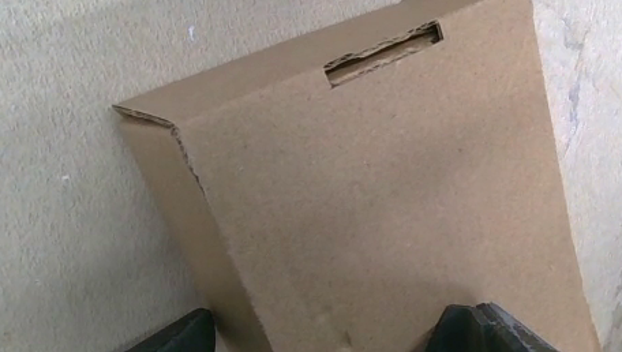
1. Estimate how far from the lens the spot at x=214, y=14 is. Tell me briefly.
The spot at x=214, y=14 sits 15.6 centimeters from the camera.
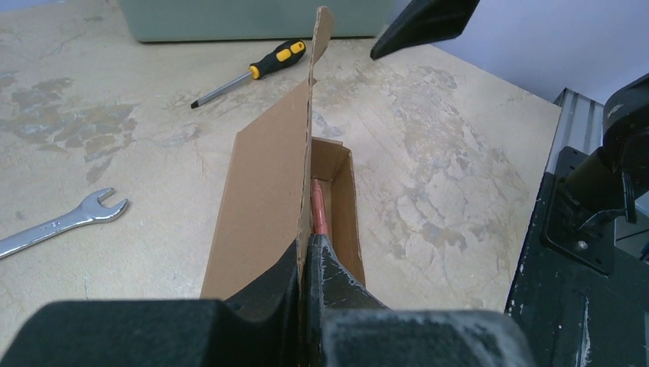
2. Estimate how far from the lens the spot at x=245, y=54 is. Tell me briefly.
The spot at x=245, y=54 sits 47.9 centimeters from the camera.
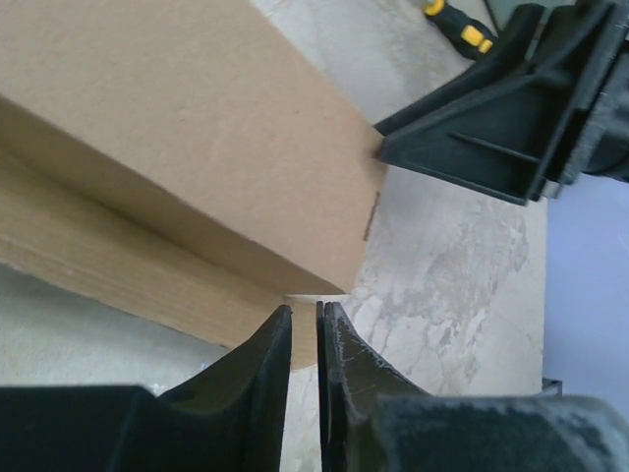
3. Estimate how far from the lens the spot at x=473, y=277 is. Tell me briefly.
The spot at x=473, y=277 sits 42.8 centimeters from the camera.
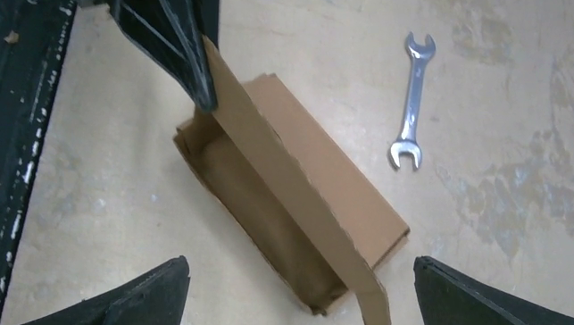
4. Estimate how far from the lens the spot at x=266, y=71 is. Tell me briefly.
The spot at x=266, y=71 sits 40.3 centimeters from the camera.
